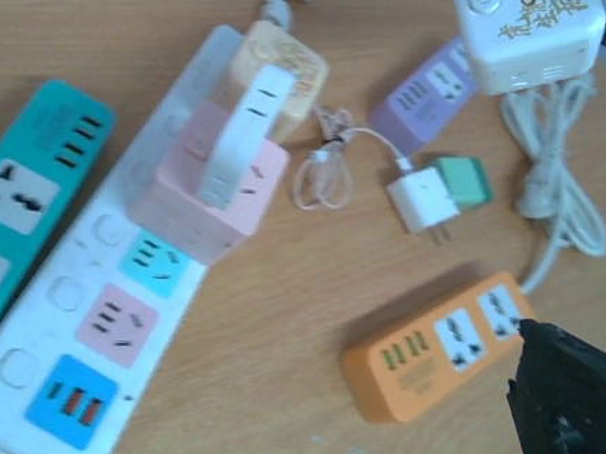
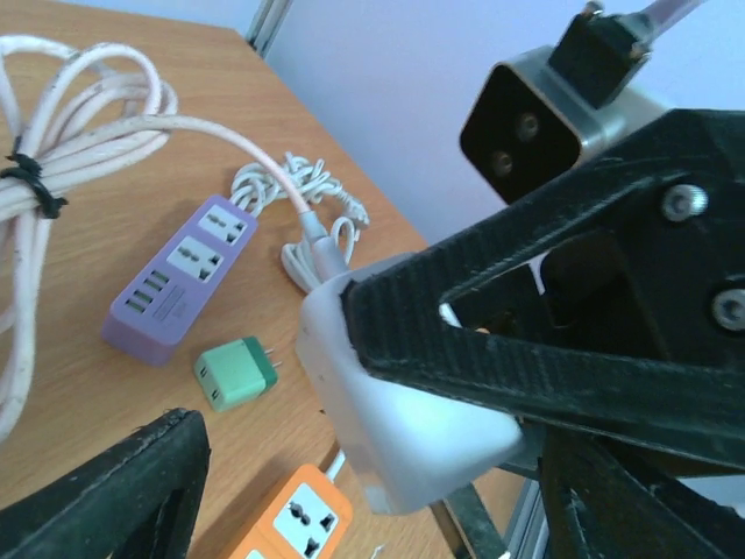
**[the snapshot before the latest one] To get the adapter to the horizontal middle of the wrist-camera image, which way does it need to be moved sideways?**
left

